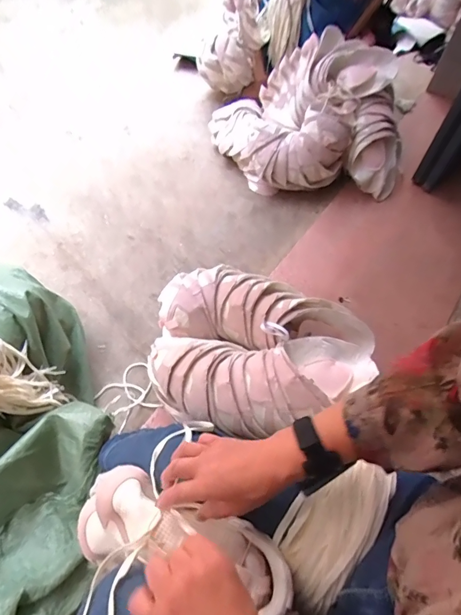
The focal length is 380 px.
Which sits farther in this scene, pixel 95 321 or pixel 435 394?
pixel 95 321

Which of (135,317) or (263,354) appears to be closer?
(263,354)

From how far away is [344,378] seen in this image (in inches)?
30.15

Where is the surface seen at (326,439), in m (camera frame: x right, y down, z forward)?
(0.091, 0.126, 0.363)

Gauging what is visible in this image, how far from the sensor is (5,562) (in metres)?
0.748

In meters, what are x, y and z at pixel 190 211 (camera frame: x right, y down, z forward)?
(-0.146, -0.353, 1.396)

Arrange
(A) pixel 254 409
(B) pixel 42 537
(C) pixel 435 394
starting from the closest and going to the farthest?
(C) pixel 435 394 → (A) pixel 254 409 → (B) pixel 42 537

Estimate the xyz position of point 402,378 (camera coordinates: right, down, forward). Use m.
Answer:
(0.157, 0.065, 0.349)

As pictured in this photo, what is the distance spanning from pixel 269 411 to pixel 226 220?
0.852 meters

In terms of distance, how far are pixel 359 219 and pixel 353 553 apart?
114.9 centimetres

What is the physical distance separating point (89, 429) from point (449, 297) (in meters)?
1.094

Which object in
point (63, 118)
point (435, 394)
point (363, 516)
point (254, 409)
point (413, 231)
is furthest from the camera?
point (63, 118)

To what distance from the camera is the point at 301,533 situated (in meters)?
0.424

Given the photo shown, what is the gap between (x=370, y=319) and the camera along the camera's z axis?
3.705 feet

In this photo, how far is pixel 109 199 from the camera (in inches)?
55.48

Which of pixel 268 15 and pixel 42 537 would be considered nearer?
pixel 42 537

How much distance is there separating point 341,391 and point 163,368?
348 mm

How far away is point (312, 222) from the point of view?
4.496 feet

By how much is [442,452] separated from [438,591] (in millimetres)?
99

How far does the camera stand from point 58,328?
0.880m

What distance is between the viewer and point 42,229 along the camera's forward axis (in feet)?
4.351

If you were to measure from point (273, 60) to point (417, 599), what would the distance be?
5.900 ft

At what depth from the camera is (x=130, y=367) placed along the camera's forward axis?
39.73 inches
